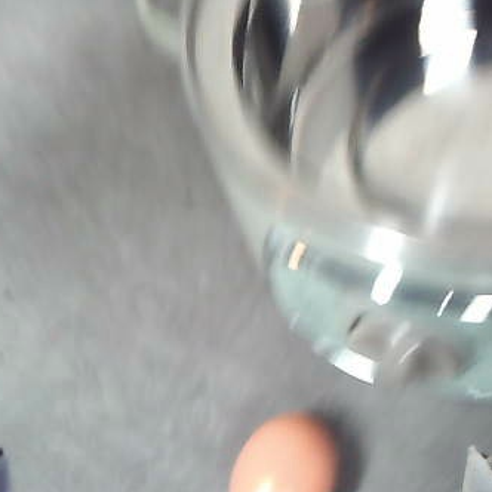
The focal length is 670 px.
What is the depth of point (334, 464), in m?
0.285
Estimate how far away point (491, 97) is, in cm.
33.2
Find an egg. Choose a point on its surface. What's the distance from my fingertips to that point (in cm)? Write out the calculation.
Where the fingertips would meet: at (251, 467), depth ≈ 13.4 cm
Egg: at (285, 480), depth ≈ 27.3 cm
Ahead = object depth - fingertip depth = 27.3 - 13.4 = 13.9 cm
Right of the fingertips ≈ 1.4 cm
Down from the fingertips ≈ 3.2 cm
Straight-line distance = √(ahead² + right² + down²) = √(13.9² + 1.4² + 3.2²) = 14.3 cm
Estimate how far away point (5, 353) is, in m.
0.378
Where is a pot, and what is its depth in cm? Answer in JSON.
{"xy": [477, 356], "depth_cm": 22.4}
